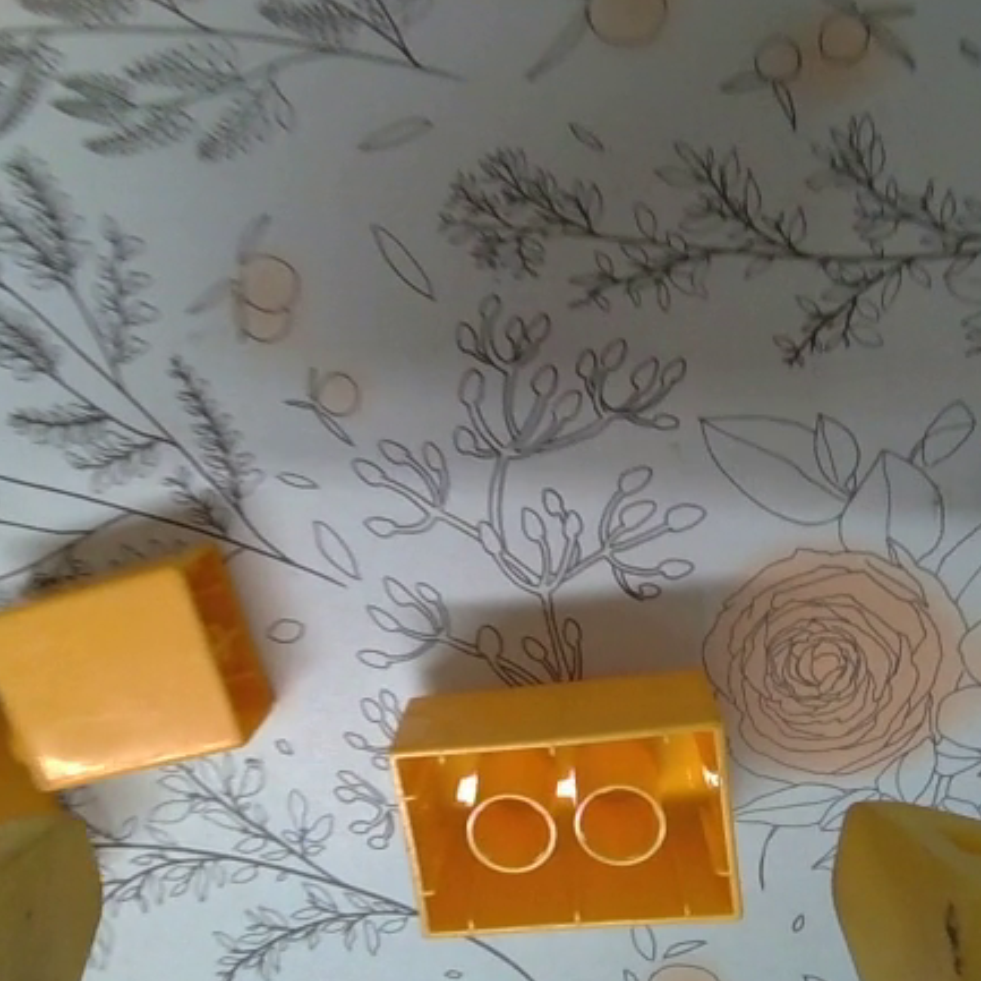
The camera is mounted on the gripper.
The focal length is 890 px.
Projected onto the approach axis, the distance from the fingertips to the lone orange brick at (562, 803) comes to 3.5 cm.
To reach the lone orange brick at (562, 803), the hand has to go right.
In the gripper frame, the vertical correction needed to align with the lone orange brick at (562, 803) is 2.7 cm down.
